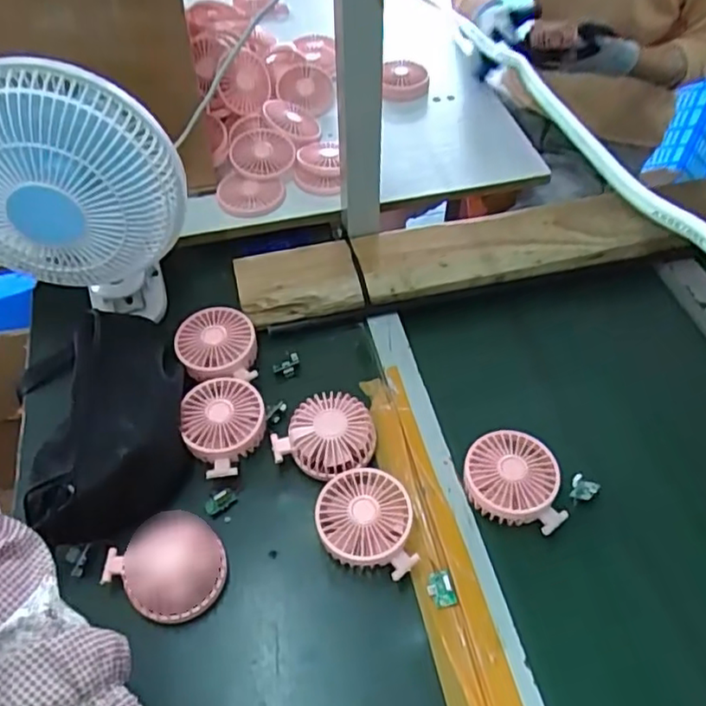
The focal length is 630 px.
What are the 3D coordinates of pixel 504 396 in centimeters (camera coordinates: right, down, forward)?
(16.7, 4.8, 69.6)

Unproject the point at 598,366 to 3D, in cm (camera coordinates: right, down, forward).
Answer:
(28.1, 1.5, 72.5)

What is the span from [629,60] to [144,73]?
0.765m

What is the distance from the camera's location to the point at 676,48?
108.7 centimetres

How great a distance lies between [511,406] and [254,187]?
1.492ft

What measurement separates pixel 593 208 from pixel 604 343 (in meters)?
0.216

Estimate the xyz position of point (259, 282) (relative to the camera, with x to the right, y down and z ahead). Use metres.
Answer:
(-0.112, -0.085, 0.758)

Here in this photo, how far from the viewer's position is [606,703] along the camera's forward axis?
52.5 cm

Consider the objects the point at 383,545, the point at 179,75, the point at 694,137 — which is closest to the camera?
the point at 383,545

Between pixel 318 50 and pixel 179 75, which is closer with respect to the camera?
pixel 179 75

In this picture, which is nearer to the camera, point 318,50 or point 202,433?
point 202,433

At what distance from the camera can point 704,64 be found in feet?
3.606

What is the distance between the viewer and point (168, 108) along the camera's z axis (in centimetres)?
78.6

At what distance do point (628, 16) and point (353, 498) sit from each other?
105.3cm

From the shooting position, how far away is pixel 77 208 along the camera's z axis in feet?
1.782

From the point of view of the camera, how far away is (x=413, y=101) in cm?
102.2

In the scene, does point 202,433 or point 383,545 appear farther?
point 202,433

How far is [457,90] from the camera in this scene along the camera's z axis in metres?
1.045

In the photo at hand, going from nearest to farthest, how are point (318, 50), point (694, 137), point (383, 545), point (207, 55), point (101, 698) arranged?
1. point (101, 698)
2. point (383, 545)
3. point (207, 55)
4. point (318, 50)
5. point (694, 137)

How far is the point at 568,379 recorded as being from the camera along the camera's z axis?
71.2 cm

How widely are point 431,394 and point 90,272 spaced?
0.375 m

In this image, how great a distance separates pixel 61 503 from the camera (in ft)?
1.848

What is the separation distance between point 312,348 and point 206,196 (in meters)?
0.284
